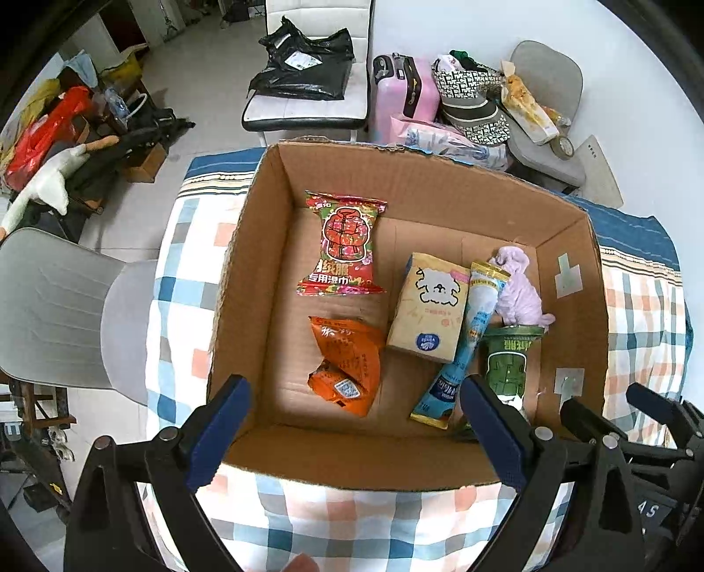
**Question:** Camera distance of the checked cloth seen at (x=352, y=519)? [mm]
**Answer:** 216

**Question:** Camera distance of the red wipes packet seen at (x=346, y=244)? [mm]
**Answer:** 255

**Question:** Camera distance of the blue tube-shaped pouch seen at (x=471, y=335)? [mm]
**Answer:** 231

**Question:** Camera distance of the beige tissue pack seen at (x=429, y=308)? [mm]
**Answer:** 234

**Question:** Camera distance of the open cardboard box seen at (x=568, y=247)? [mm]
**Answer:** 237

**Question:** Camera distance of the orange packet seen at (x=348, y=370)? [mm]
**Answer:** 208

